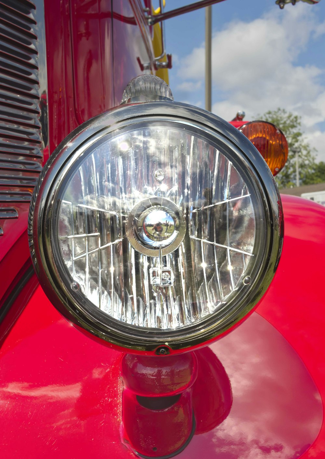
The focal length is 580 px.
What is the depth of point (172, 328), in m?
0.522
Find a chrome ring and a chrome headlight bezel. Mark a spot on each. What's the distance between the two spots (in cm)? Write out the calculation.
Chrome ring: at (142, 231), depth ≈ 53.1 cm
Chrome headlight bezel: at (56, 184), depth ≈ 51.0 cm
Gap across the image ≈ 8.5 cm
Depth gap = 53.1 - 51.0 = 2.1 cm
Total distance = √(gap across the image² + depth gap²) = √(8.5² + 2.1²) = 8.8 cm
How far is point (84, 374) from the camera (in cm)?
62.4
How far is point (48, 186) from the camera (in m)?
0.509
